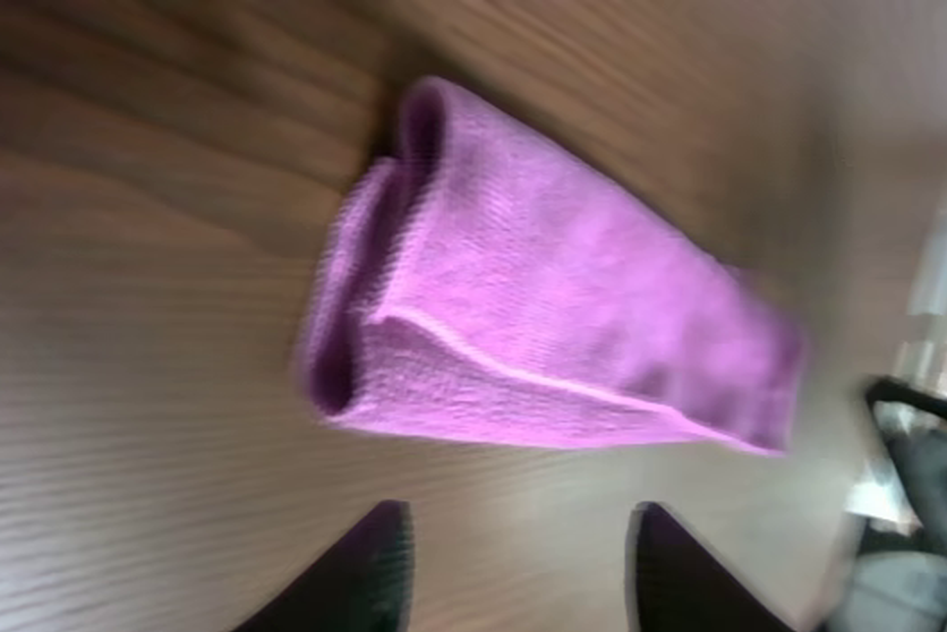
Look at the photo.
**Please report the left/right offset of the lilac cloth at pixel (528,321) from the gripper.**
The side-to-side move that centers the gripper on the lilac cloth at pixel (528,321) is 0.006 m to the right.

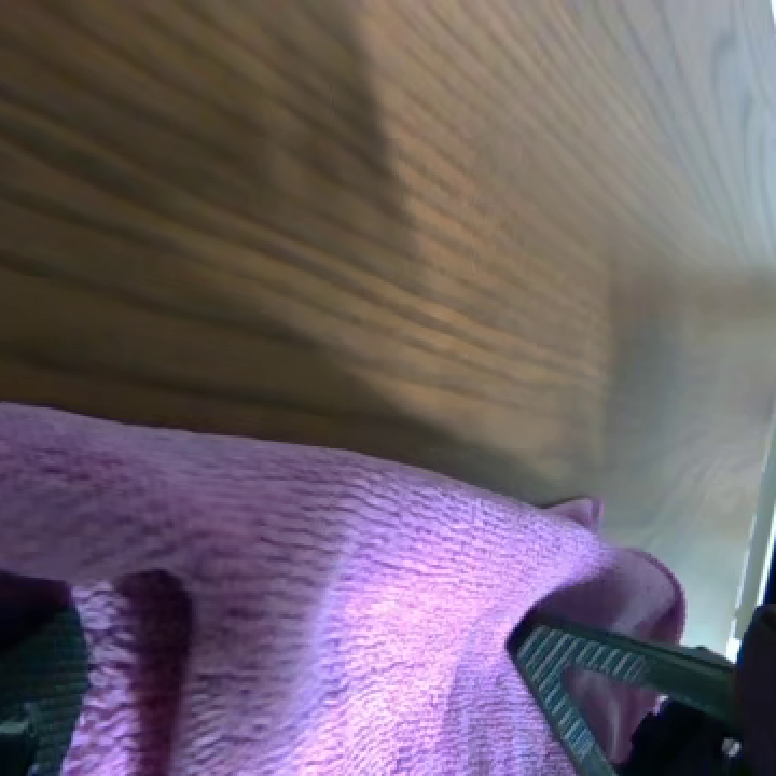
**Please report the left/right offset of the lilac cloth at pixel (358,570) from the gripper.**
The side-to-side move that centers the gripper on the lilac cloth at pixel (358,570) is 0.007 m to the left.

